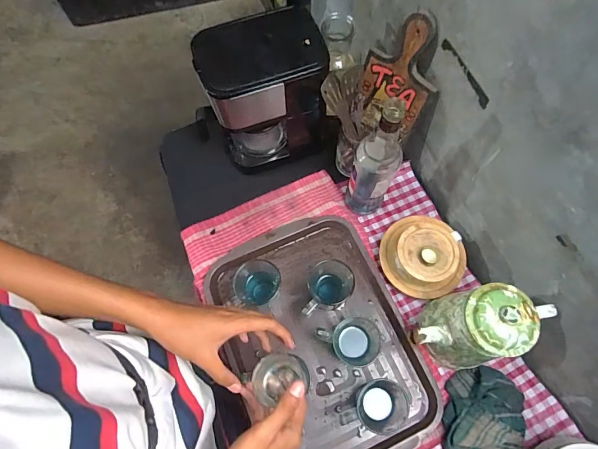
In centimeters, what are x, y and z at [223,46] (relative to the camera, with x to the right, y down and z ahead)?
(-11.4, -27.1, 60.0)

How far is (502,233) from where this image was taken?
624mm

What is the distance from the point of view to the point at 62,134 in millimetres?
1661

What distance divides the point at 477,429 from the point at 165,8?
7.071 feet

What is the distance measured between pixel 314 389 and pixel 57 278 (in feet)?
1.462

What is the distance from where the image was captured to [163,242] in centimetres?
154.3

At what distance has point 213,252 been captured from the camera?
2.461 ft

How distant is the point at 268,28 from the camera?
61.1 cm

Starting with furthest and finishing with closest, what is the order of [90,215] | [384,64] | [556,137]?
[90,215], [384,64], [556,137]

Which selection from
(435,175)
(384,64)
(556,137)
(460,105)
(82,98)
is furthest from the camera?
(82,98)

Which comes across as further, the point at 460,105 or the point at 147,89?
the point at 147,89

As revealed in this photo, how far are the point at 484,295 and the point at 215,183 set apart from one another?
537 mm

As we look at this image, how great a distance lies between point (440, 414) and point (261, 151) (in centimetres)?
58.2

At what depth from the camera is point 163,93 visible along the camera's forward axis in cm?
172.2

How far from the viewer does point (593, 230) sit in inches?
17.92

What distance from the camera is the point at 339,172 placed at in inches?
31.21

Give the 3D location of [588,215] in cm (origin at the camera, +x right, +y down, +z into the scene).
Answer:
(35.0, -1.0, 45.4)

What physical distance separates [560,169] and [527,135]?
62mm

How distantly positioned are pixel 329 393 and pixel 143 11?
202.8 cm

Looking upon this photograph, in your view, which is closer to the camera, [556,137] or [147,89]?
[556,137]

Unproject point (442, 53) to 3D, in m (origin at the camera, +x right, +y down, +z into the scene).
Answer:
(0.227, -0.270, 0.607)

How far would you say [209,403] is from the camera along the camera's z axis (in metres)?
0.498

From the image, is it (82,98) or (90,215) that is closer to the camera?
(90,215)
